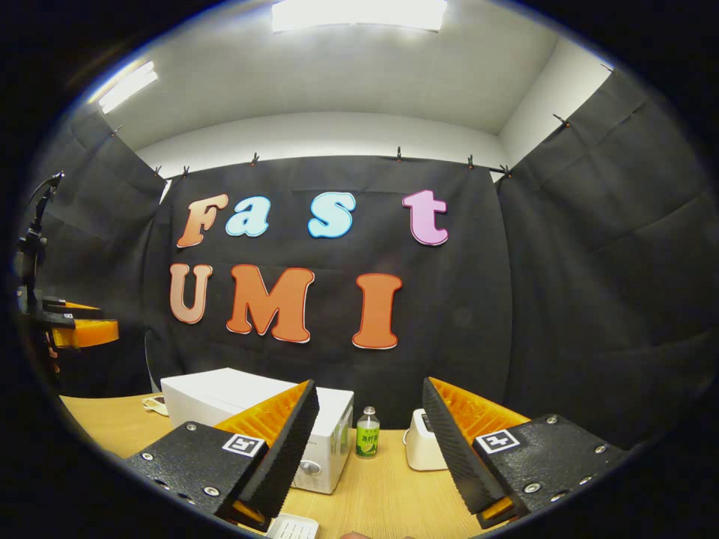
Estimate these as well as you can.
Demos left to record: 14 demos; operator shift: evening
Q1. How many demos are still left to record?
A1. 14 demos

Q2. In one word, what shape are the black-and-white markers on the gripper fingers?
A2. Square

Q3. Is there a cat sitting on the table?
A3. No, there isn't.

Q4. Tell me how far into the scene the microwave at pixel (x=328, y=442) sits, measured from the camera. (Unit: meters) Answer in a sentence.
A4. I'd say 0.308 m.

Q5. What is the distance between the camera and point (x=283, y=352)? (Unit: meters) Tell me briefly.
A5. About 0.814 m from the camera.

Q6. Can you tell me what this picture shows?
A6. A gripper with two orange and black fingers reaches over a wooden table holding a white microwave, a bottle and a small white appliance, in front of black curtains with colourful letters spelling "Fast UMI".

Q7. What distance separates the green bottle at pixel (x=368, y=434) from the camera? (Unit: meters) Tell me briefly.
A7. Around 0.507 m.

Q8. How far away from the viewer does point (x=550, y=201) sit? (Unit: meters) Answer in a sentence.
A8. That's 0.683 m.

